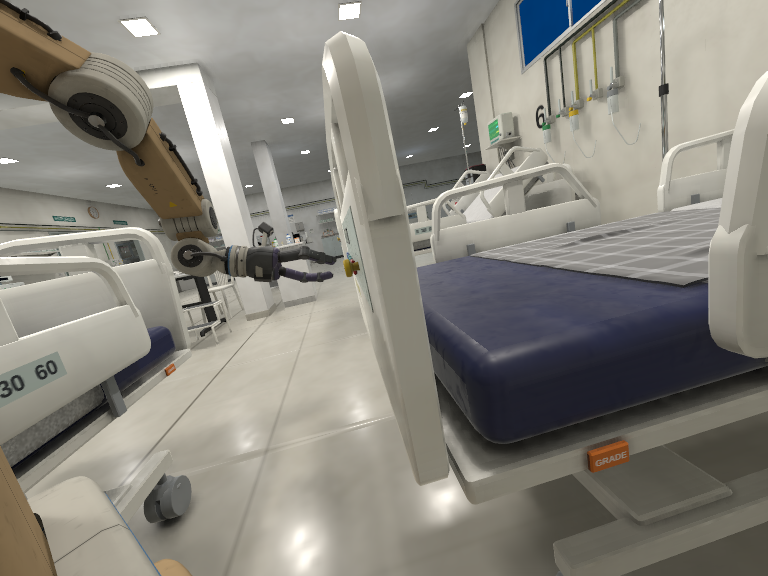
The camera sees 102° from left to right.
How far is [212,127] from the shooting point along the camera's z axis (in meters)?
3.52

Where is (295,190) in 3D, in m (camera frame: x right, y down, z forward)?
(-3.319, -3.656, 11.624)

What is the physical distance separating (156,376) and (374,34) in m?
4.16

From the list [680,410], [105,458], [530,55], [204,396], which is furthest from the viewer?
[530,55]

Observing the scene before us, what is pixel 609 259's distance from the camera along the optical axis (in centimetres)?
66.1

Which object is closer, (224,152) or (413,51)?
(224,152)

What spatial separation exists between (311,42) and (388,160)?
4.23 metres

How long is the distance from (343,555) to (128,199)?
10.92 meters

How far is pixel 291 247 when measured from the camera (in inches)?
162.75

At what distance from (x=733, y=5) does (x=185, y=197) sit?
281.1 cm

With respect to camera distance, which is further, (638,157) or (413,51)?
(413,51)

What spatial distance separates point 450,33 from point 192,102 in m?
3.19

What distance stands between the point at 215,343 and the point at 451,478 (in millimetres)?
2932

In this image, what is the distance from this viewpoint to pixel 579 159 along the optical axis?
2.85 m

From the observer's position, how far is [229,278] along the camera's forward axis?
1126.9cm

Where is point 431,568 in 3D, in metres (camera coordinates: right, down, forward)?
(0.113, 0.666, 0.736)

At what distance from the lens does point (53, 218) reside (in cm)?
674.0

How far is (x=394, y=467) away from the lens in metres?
1.07

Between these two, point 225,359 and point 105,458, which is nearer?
point 105,458

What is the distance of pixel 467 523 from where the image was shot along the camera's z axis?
32.44 inches

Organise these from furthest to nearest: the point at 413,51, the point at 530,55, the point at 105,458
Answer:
the point at 413,51
the point at 530,55
the point at 105,458

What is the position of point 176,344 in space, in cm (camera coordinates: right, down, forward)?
(-80.2, 21.9, 119.9)

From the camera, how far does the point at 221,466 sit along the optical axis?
1.26m
